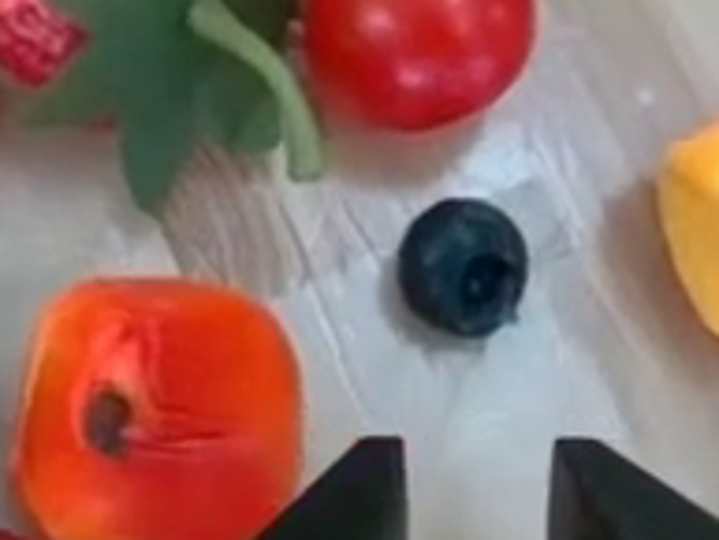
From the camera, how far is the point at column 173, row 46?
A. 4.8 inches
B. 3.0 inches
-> A
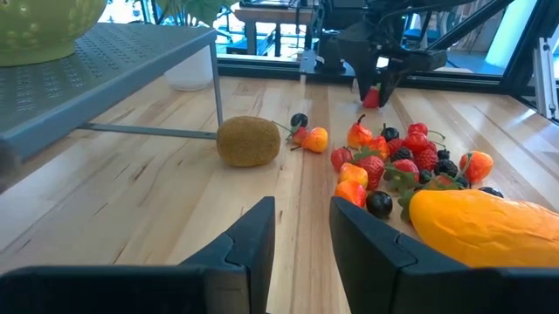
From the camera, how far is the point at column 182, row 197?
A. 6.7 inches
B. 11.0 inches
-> B
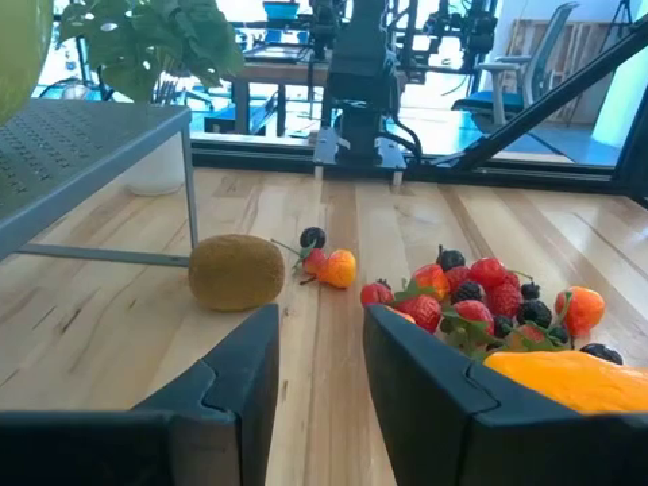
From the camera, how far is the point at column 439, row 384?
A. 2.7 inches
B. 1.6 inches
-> A
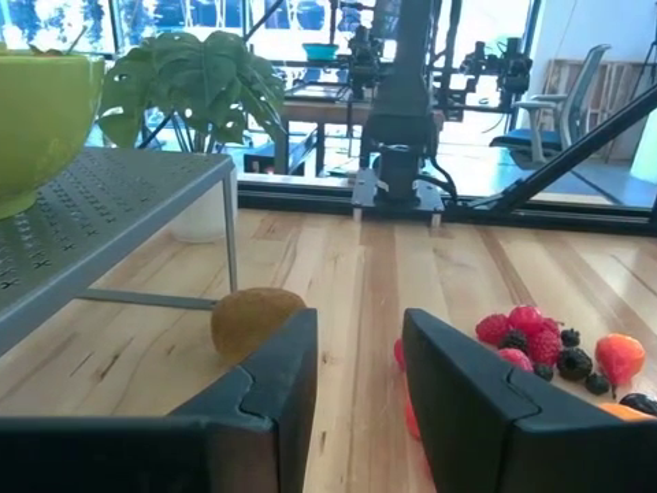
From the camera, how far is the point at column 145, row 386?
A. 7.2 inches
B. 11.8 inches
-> B
